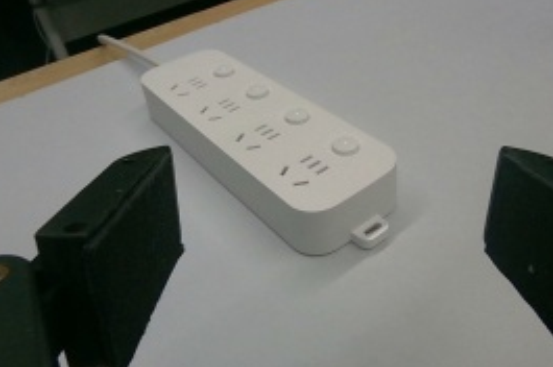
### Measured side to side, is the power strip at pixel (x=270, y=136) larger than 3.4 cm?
Yes.

